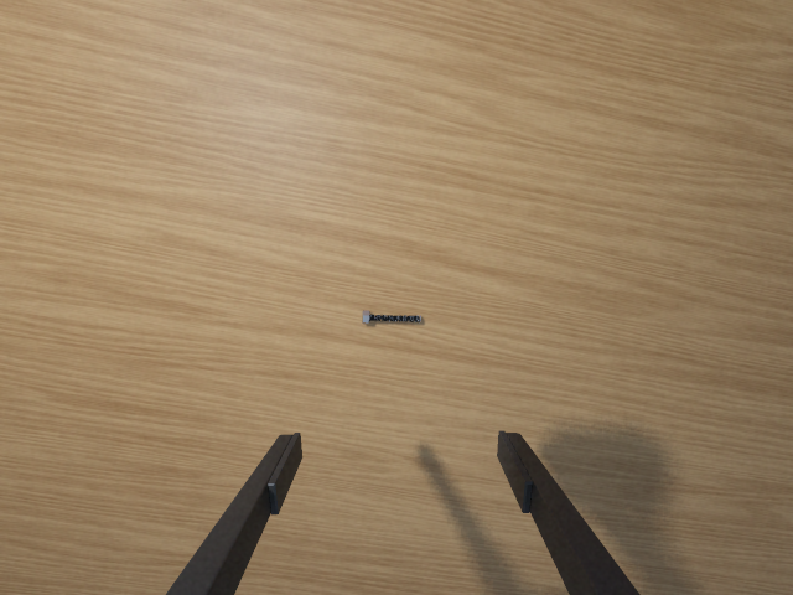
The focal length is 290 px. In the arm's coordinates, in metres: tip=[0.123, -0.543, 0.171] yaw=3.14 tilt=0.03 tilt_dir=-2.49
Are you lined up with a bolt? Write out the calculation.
Bolt: pixel (387, 317)
Where the gripper would land: (394, 341)
Offset right in the picture ≈ -0.005 m
Offset up in the picture ≈ 0.020 m
Picture right, in the arm's axes = (cos(yaw), sin(yaw)) = (cos(3.14), sin(3.14)) = (-1.000, 0.002)
Picture up, in the arm's axes = (-sin(yaw), cos(yaw)) = (-0.002, -1.000)
Move = offset right × picture right + offset up × picture up = -0.005 × (-1.000, 0.002) + 0.020 × (-0.002, -1.000) = (0.005, -0.020) m
Target = tip + move = (0.123, -0.543) + (0.005, -0.020) = (0.128, -0.563) m
Distance to move = √(0.005² + (-0.020)²) = 0.021 m
Lined up (within 0.02 m)? 0.021 ≥ 0.02, so no
